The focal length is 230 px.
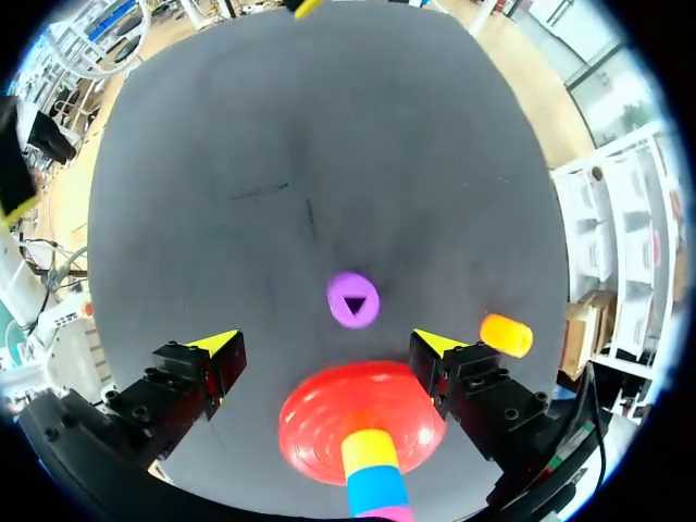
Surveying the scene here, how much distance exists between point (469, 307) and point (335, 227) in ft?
0.480

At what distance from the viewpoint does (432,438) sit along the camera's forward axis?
0.519 ft

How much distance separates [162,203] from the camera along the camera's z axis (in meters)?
0.190

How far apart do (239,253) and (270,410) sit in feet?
0.515

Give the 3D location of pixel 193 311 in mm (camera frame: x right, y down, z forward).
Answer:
(-137, 55, 186)

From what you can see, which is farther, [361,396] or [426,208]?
[426,208]

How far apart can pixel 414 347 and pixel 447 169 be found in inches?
6.80

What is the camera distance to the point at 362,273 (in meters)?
0.189

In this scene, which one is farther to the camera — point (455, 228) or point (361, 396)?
point (455, 228)

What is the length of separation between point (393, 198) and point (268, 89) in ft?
0.584

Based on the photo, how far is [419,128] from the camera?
0.193 meters

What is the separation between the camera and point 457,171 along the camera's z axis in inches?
7.57

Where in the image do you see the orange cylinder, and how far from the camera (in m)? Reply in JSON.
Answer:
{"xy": [507, 334], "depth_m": 0.154}

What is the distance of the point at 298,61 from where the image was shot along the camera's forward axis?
0.195 meters

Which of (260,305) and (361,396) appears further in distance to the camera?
(260,305)

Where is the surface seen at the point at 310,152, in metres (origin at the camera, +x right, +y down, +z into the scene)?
(-0.022, -0.091, 0.192)

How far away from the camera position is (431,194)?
19.1 cm

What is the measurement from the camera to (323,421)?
0.160 meters
